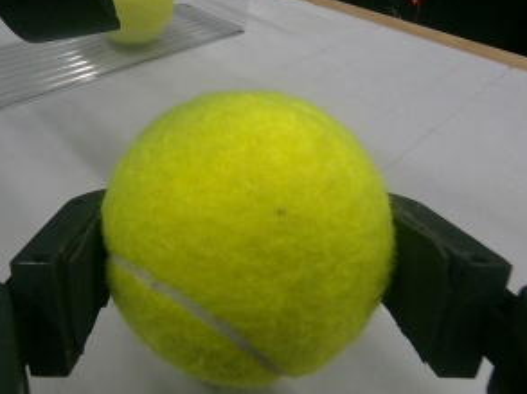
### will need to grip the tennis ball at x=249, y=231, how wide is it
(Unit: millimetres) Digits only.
49

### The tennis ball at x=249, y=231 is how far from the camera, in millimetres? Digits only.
55

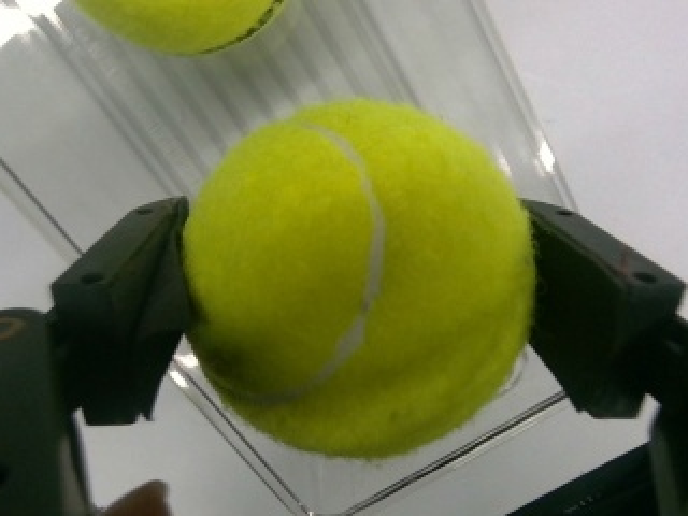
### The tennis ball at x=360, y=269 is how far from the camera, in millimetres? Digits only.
75

